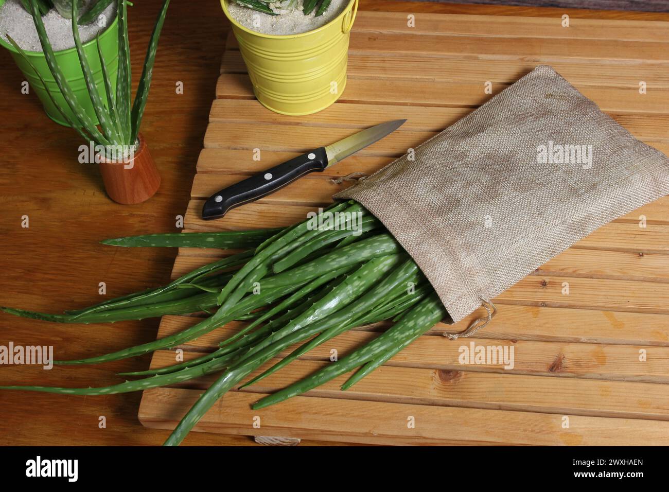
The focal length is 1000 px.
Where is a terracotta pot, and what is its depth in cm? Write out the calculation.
Location: (131, 177)
Edges: (109, 196), (153, 159)
Apparent span = sqrt((153 - 109)**2 + (196 - 159)**2) = 57 px
Actual span ~ 5.1 cm
Depth = focal length * actual span / apparent span = 1000 * 5.1 / 57 = 89.5 cm
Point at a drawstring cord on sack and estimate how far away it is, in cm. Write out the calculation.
Location: (475, 322)
Edges: (449, 339), (495, 307)
Apparent span = sqrt((495 - 449)**2 + (339 - 307)**2) = 56 px
Actual span ~ 4.5 cm
Depth = focal length * actual span / apparent span = 1000 * 4.5 / 56 = 80.4 cm
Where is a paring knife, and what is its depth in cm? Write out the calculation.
Location: (292, 170)
Edges: (202, 212), (405, 120)
Apparent span = sqrt((405 - 202)**2 + (212 - 120)**2) = 223 px
Actual span ~ 19.1 cm
Depth = focal length * actual span / apparent span = 1000 * 19.1 / 223 = 85.7 cm
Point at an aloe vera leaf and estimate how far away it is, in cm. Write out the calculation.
Location: (374, 294)
Edges: (241, 386), (417, 267)
Apparent span = sqrt((417 - 241)**2 + (386 - 267)**2) = 212 px
Actual span ~ 16.3 cm
Depth = focal length * actual span / apparent span = 1000 * 16.3 / 212 = 76.9 cm
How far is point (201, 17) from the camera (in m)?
1.033
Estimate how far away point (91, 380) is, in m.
0.834
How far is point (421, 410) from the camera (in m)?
0.777
